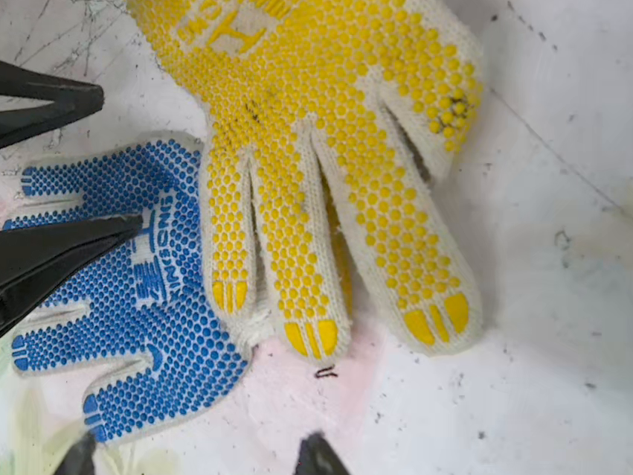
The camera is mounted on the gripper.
**Question:** Tell me the distance from the viewpoint to the yellow-dotted glove seen at 303,56. Measure in inches. Answer in a sentence.
**Answer:** That's 7.1 inches.

**Question:** Checking: how far is point 247,157 from my camera right now? Measure in inches. Tell me briefly.
**Answer:** 7.8 inches.

**Question:** Tell me which of point 483,381 and point 167,450 is more distant from the lens. Answer in a sentence.
**Answer:** I'd go with point 167,450.

**Question:** Estimate the real-world distance between point 167,450 and the yellow-dotted glove seen at 303,56. Measure in inches. Answer in a sentence.
**Answer:** I get 6.9 inches.

**Question:** Along the viewing direction, how far away is point 333,175? Measure in inches. Tell me briefly.
**Answer:** About 7.2 inches from the camera.

**Question:** How distant is point 358,106 from point 483,381? Measure in inches. Tell me briefly.
**Answer:** 3.6 inches

